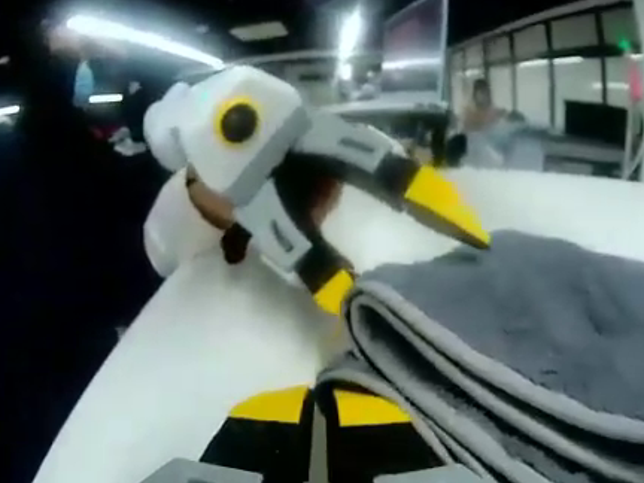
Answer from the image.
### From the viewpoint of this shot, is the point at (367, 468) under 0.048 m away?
no

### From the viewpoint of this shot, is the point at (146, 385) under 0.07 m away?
no

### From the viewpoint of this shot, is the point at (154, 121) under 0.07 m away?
no

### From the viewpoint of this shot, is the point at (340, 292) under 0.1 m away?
no

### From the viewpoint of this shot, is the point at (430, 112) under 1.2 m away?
yes

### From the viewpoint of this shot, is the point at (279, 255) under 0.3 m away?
yes

